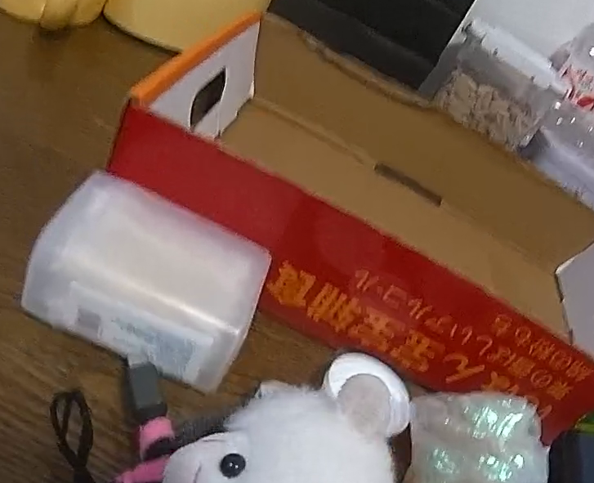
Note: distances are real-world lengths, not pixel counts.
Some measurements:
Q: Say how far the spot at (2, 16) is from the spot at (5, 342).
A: About 33.6 centimetres.
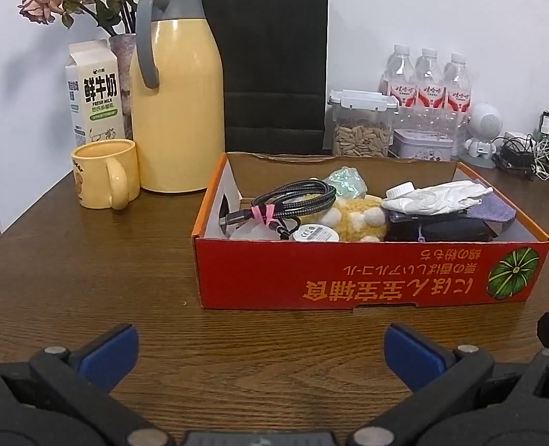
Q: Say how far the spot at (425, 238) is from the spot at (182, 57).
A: About 37.7 centimetres.
